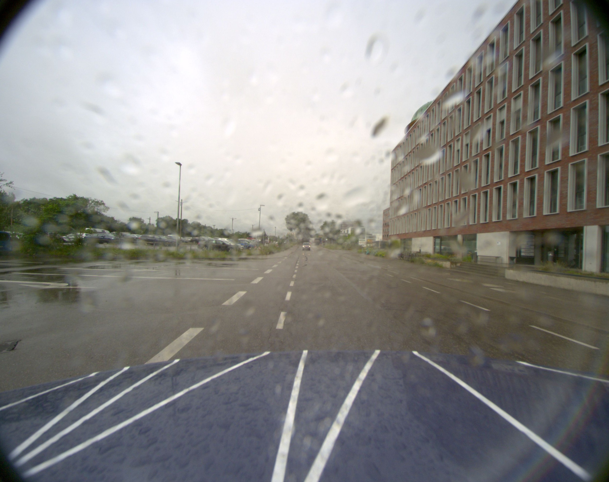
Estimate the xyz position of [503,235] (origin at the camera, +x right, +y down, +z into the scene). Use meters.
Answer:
(16.19, -0.60, 17.53)

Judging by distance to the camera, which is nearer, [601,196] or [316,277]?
[316,277]

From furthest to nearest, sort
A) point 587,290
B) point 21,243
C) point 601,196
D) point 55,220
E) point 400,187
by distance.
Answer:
point 400,187 > point 21,243 > point 55,220 > point 601,196 > point 587,290

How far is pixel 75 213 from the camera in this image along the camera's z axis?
17739 mm

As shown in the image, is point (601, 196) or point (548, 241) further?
point (548, 241)

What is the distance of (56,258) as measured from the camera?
16.6 meters

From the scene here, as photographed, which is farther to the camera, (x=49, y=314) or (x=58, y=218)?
(x=58, y=218)

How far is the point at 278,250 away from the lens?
103 ft

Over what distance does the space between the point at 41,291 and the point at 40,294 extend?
1.35 feet

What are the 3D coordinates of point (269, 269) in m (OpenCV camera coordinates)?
(-2.26, 1.63, 13.42)

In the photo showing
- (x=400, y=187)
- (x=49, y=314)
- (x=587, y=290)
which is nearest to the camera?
(x=49, y=314)

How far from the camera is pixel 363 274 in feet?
37.4

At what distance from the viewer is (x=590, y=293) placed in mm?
8499

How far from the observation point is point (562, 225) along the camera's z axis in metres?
13.3

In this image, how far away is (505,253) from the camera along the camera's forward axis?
17.2 meters

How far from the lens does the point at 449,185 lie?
25.0 meters

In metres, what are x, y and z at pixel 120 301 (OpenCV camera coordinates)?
(-5.20, 1.63, 6.01)

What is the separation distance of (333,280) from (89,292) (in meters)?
8.37

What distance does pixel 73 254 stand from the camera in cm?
1691

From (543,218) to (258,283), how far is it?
19.2 metres

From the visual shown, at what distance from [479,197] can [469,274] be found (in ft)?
33.7

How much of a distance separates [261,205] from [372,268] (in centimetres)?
1798

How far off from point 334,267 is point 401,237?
29073 millimetres
